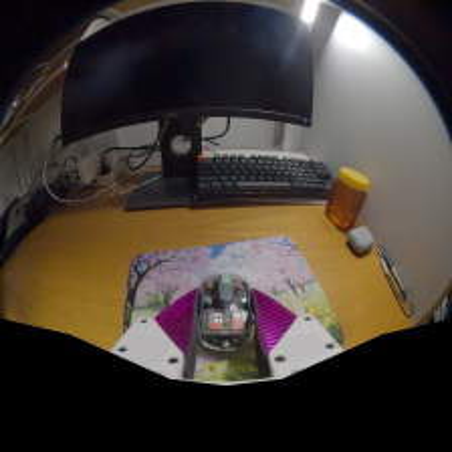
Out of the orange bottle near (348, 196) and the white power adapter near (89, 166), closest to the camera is the orange bottle.
